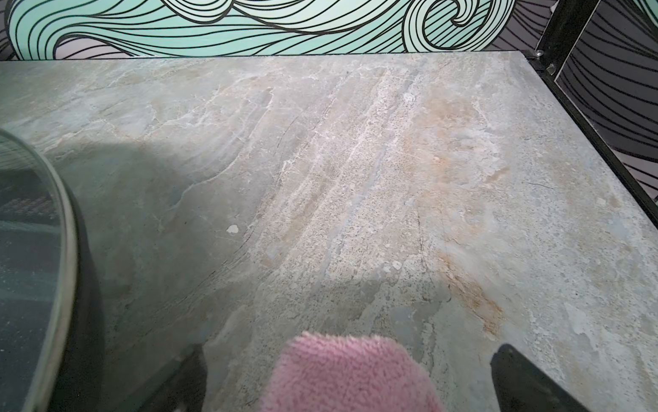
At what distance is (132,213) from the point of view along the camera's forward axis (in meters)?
0.227

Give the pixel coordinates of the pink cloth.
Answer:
(346, 400)

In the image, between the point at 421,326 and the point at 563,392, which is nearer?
the point at 563,392

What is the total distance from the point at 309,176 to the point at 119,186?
0.157m

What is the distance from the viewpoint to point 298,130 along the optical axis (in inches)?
11.16

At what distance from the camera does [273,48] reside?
40.5cm

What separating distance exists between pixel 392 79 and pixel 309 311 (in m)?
0.270

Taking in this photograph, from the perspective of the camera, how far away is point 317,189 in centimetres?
23.6

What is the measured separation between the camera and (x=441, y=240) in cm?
20.4

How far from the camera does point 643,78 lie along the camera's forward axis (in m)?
0.268

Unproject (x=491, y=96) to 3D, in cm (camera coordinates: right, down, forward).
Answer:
(18.4, -11.5, 31.1)

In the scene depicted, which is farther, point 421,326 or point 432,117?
point 432,117

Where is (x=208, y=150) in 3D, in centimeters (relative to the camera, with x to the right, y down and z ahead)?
(-11.0, -4.8, 26.8)

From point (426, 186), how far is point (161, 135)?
0.253 m

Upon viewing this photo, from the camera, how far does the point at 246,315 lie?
17.8 centimetres

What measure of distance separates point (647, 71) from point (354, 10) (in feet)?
1.062

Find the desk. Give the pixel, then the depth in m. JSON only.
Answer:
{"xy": [368, 166], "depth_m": 0.250}

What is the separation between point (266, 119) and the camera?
0.295m

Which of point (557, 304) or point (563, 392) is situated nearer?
point (563, 392)
